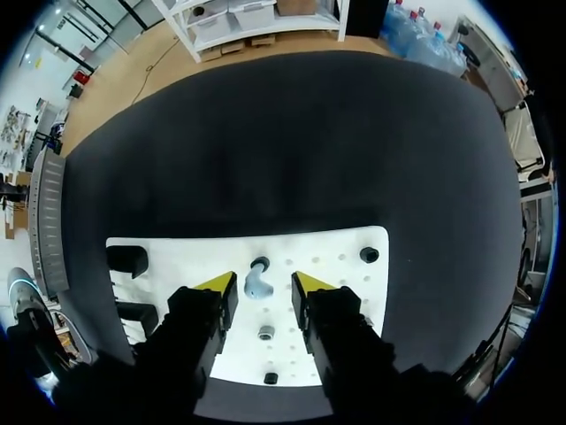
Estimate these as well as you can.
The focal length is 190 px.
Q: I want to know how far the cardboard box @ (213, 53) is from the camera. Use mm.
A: 1037
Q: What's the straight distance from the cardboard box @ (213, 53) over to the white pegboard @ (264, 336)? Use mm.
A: 1644
